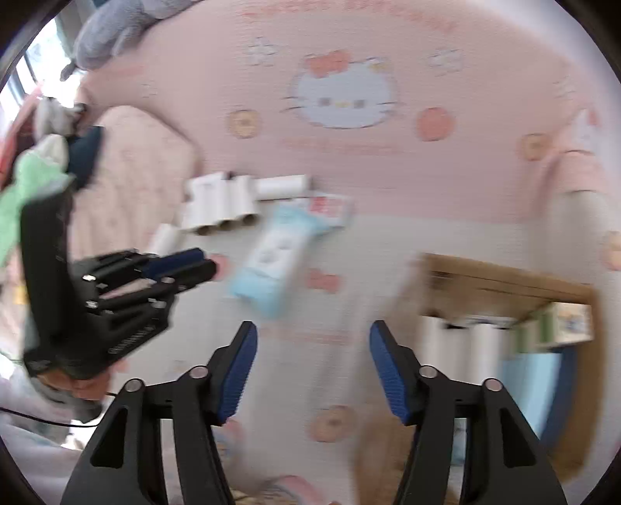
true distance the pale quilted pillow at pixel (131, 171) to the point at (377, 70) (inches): 20.5
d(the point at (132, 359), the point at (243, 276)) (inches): 11.4
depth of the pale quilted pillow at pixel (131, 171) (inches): 15.0
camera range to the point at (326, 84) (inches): 12.9
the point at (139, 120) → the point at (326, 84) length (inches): 16.6
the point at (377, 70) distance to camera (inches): 11.5
